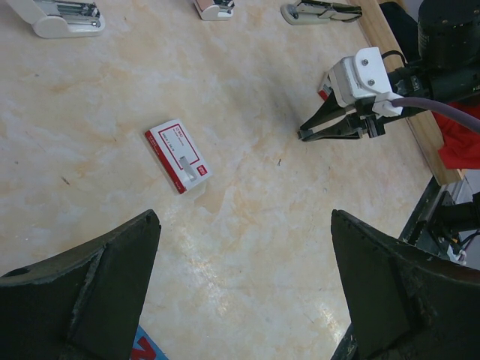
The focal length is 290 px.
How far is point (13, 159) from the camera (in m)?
0.21
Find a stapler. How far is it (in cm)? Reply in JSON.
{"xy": [54, 19], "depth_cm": 24.0}
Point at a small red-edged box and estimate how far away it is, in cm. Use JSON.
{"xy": [170, 140], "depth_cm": 28.5}
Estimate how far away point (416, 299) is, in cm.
7.4
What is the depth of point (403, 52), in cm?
72.4
